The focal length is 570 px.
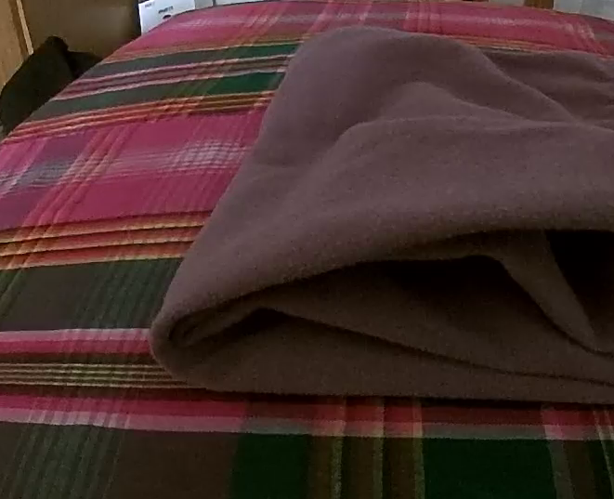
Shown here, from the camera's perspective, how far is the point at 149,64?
43.4 cm

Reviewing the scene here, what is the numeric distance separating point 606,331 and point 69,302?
18.2cm

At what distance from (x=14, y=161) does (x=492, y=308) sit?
0.995 ft

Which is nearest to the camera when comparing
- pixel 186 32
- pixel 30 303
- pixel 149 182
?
pixel 30 303

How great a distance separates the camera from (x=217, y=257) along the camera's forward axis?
14.9 centimetres

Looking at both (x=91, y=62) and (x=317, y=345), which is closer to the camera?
(x=317, y=345)

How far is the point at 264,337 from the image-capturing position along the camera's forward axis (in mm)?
156

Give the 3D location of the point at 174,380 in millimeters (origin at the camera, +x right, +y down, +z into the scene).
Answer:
(-40, 37, 165)

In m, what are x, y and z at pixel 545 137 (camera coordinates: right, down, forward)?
(0.059, -0.032, 0.137)

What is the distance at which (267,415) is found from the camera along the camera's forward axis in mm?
151

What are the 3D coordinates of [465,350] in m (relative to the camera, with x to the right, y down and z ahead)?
(0.041, 0.026, 0.143)

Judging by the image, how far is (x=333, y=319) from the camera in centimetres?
14.6

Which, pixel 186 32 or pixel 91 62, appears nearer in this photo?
pixel 186 32

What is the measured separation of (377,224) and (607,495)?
8.8 cm

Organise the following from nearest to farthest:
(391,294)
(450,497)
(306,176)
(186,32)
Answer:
1. (450,497)
2. (391,294)
3. (306,176)
4. (186,32)

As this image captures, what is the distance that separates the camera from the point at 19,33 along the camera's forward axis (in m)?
0.943

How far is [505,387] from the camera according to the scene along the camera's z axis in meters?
0.143

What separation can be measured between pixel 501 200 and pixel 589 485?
75 millimetres

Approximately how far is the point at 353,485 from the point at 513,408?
0.050 metres

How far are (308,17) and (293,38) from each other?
0.243 feet

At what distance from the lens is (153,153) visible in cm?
29.3

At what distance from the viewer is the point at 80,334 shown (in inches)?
7.39

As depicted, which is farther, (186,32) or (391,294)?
(186,32)
